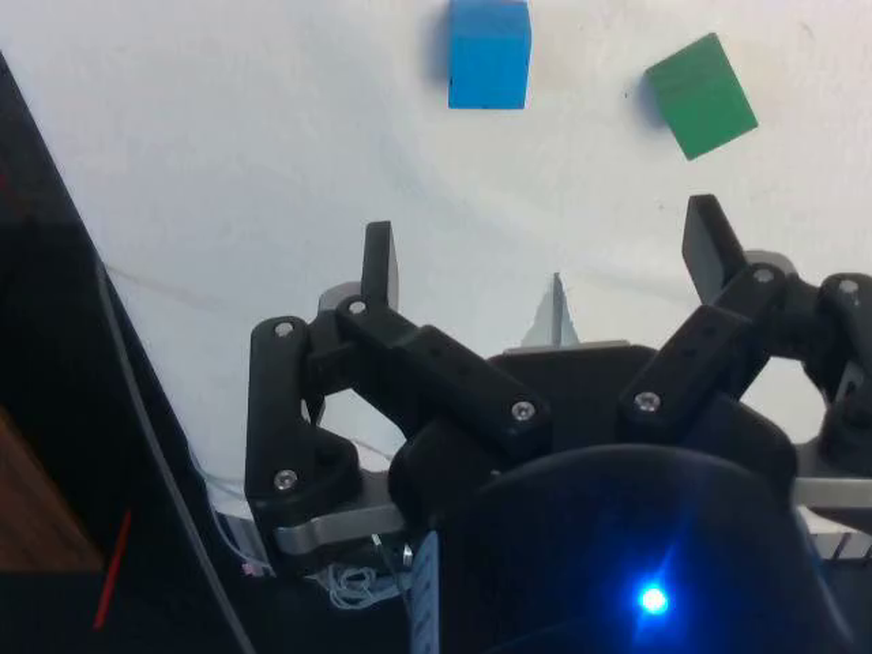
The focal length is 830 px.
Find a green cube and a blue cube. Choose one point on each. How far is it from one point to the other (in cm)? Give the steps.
Green cube: at (706, 112), depth ≈ 53.4 cm
Blue cube: at (492, 34), depth ≈ 50.3 cm
Gap in the image plane ≈ 14.4 cm
Depth gap = 53.4 - 50.3 = 3.1 cm
Straight-line distance = √(gap in the image plane² + depth gap²) = √(14.4² + 3.1²) = 14.7 cm
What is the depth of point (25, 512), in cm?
104.5
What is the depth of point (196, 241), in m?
0.681
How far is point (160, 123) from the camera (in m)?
0.603
